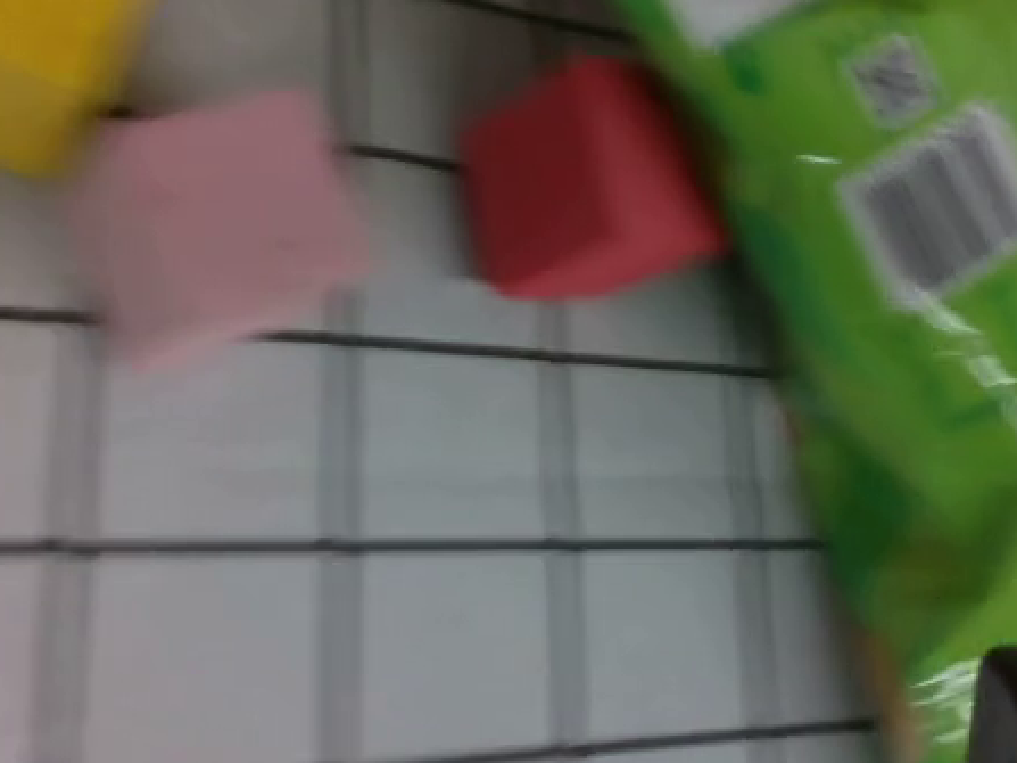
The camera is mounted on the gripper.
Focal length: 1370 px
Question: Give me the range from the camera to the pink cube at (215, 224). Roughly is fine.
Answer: 23 centimetres

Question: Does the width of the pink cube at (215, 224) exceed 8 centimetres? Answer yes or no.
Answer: no

